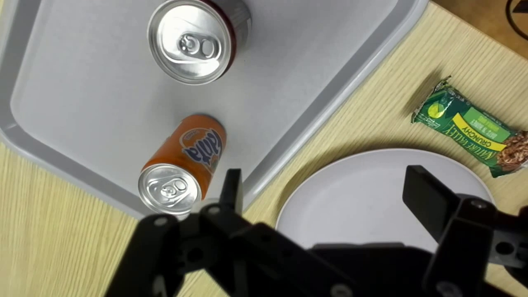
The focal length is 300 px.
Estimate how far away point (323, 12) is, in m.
0.274
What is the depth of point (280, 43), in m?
0.289
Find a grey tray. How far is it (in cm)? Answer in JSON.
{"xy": [94, 106], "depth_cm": 33.3}
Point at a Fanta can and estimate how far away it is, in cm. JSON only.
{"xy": [178, 169], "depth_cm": 23.9}
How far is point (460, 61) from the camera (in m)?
0.287
